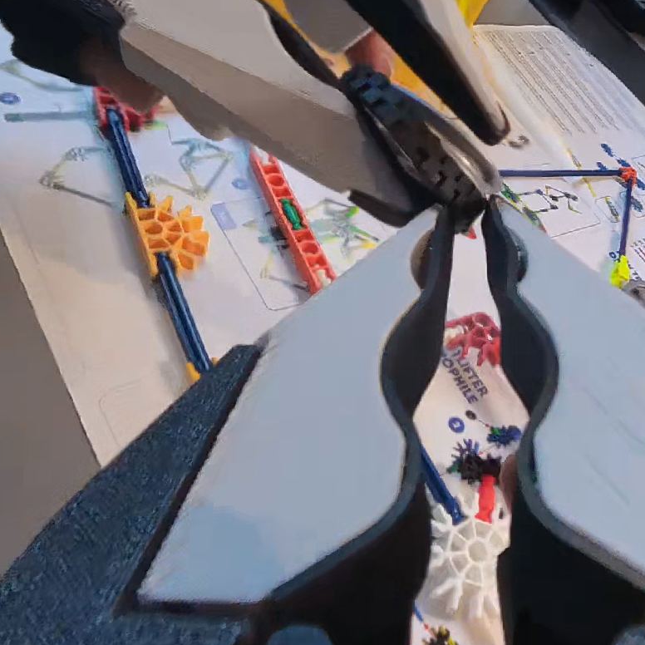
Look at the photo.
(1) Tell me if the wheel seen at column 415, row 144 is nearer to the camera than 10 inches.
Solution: yes
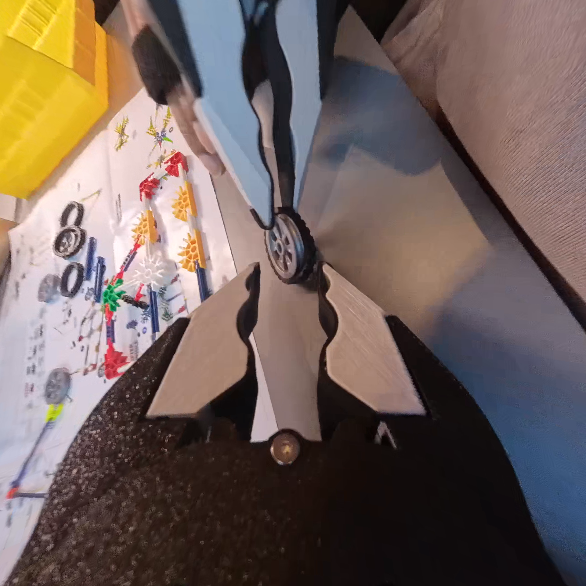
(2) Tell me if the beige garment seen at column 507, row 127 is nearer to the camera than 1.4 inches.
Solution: no
